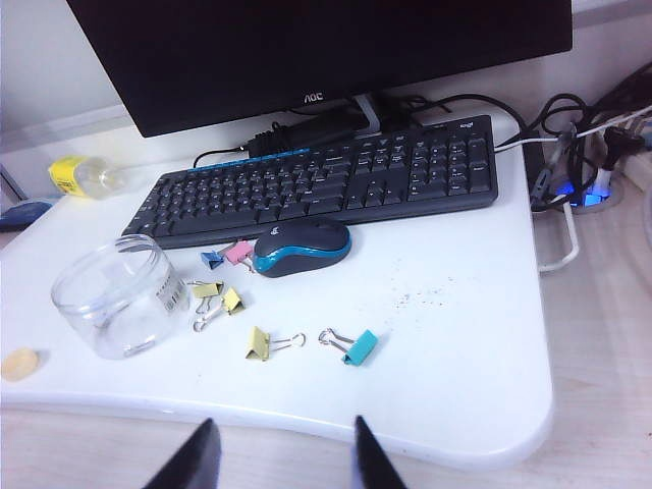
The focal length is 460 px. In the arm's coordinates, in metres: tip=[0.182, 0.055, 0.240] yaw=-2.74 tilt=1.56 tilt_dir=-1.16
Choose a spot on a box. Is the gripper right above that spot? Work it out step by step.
Box: at (121, 295)
Spot straight below the gripper: below the picture
Gap right in the picture ≈ -0.211 m
Gap up in the picture ≈ 0.240 m
Picture right, in the arm's axes = (cos(yaw), sin(yaw)) = (cos(-2.74), sin(-2.74)) = (-0.920, -0.391)
Picture up, in the arm's axes = (-sin(yaw), cos(yaw)) = (0.391, -0.920)
Move = gap right × picture right + gap up × picture up = -0.211 × (-0.920, -0.391) + 0.240 × (0.391, -0.920) = (0.288, -0.138) m
New position = tip + move = (0.182, 0.055) + (0.288, -0.138) = (0.470, -0.083) m
Distance to move = √(0.288² + (-0.138)²) = 0.319 m
Lined up (within 0.02 m)? 0.319 ≥ 0.02, so no
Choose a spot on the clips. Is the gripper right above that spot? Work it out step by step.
Clips: at (233, 299)
Spot straight below the gripper: below the picture
Gap right in the picture ≈ -0.137 m
Gap up in the picture ≈ 0.268 m
Picture right, in the arm's axes = (cos(yaw), sin(yaw)) = (cos(-2.74), sin(-2.74)) = (-0.920, -0.391)
Picture up, in the arm's axes = (-sin(yaw), cos(yaw)) = (0.391, -0.920)
Move = gap right × picture right + gap up × picture up = -0.137 × (-0.920, -0.391) + 0.268 × (0.391, -0.920) = (0.231, -0.193) m
New position = tip + move = (0.182, 0.055) + (0.231, -0.193) = (0.413, -0.138) m
Distance to move = √(0.231² + (-0.193)²) = 0.301 m
Lined up (within 0.02 m)? 0.301 ≥ 0.02, so no
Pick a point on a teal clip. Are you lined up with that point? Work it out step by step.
Teal clip: at (352, 346)
Spot straight below the gripper: below the picture
Gap right in the picture ≈ -0.026 m
Gap up in the picture ≈ 0.179 m
Picture right, in the arm's axes = (cos(yaw), sin(yaw)) = (cos(-2.74), sin(-2.74)) = (-0.920, -0.391)
Picture up, in the arm's axes = (-sin(yaw), cos(yaw)) = (0.391, -0.920)
Move = gap right × picture right + gap up × picture up = -0.026 × (-0.920, -0.391) + 0.179 × (0.391, -0.920) = (0.094, -0.155) m
New position = tip + move = (0.182, 0.055) + (0.094, -0.155) = (0.276, -0.100) m
Distance to move = √(0.094² + (-0.155)²) = 0.181 m
Lined up (within 0.02 m)? 0.181 ≥ 0.02, so no
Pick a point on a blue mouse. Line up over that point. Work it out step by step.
Blue mouse: at (301, 247)
Spot straight below the gripper: below the picture
Gap right in the picture ≈ -0.067 m
Gap up in the picture ≈ 0.295 m
Picture right, in the arm's axes = (cos(yaw), sin(yaw)) = (cos(-2.74), sin(-2.74)) = (-0.920, -0.391)
Picture up, in the arm's axes = (-sin(yaw), cos(yaw)) = (0.391, -0.920)
Move = gap right × picture right + gap up × picture up = -0.067 × (-0.920, -0.391) + 0.295 × (0.391, -0.920) = (0.177, -0.245) m
New position = tip + move = (0.182, 0.055) + (0.177, -0.245) = (0.359, -0.190) m
Distance to move = √(0.177² + (-0.245)²) = 0.302 m
Lined up before moving (within 0.02 m)? 0.302 ≥ 0.02, so no
